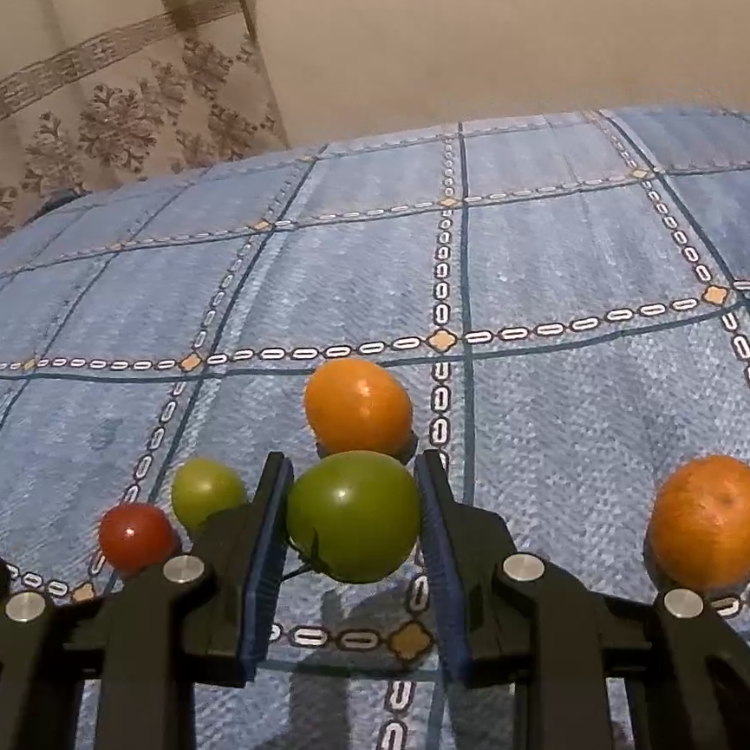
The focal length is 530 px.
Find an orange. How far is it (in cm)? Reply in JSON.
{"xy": [355, 402], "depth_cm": 18.0}
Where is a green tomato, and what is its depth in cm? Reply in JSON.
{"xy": [355, 508], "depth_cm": 10.2}
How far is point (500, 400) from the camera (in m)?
0.20
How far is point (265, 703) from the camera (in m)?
0.13
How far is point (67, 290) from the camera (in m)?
0.35
